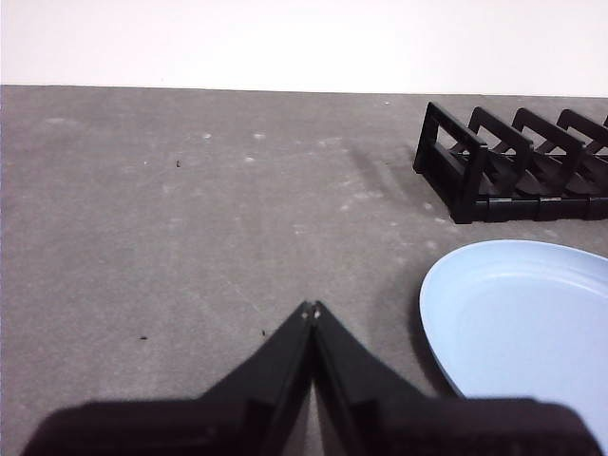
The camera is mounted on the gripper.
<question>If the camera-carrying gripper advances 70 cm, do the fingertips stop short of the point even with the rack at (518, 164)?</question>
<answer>no</answer>
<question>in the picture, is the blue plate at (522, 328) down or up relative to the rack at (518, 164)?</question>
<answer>down</answer>
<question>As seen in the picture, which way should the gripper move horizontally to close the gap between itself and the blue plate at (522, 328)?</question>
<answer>right</answer>
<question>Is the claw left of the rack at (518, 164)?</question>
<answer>yes</answer>
